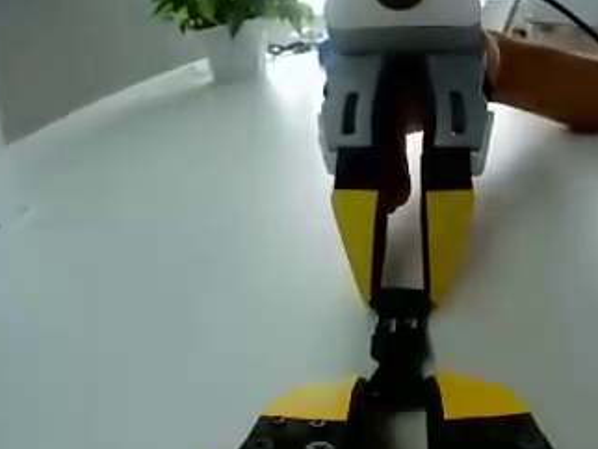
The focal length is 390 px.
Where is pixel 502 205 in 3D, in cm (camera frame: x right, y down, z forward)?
(12.4, -1.1, 21.8)

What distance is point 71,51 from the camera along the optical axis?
90.32 inches

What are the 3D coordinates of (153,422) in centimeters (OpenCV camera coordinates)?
(-6.0, 7.6, 13.2)

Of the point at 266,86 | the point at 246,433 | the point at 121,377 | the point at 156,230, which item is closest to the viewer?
the point at 246,433

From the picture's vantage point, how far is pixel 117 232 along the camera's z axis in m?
0.273

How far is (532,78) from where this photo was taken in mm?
263

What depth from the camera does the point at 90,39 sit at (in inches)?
87.90

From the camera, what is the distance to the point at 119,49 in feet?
7.327

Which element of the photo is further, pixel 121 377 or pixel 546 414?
pixel 121 377

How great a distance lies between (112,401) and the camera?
0.142 metres

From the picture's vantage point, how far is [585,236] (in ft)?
0.568

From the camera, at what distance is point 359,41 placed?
0.180m

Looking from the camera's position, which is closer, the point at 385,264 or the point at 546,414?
the point at 546,414

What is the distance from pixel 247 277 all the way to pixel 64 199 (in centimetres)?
27.2

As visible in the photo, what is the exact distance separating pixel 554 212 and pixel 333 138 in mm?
141

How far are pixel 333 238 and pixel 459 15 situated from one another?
13.5cm

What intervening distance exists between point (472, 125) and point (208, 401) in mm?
167

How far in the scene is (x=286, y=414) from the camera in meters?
0.089

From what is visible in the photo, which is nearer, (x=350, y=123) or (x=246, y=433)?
(x=246, y=433)

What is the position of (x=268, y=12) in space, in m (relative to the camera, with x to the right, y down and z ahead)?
(-0.084, -0.449, 0.757)

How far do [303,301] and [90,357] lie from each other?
0.112 m

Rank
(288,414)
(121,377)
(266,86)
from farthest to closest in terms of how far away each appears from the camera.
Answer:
(266,86) → (121,377) → (288,414)

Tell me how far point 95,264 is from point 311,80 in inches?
21.13
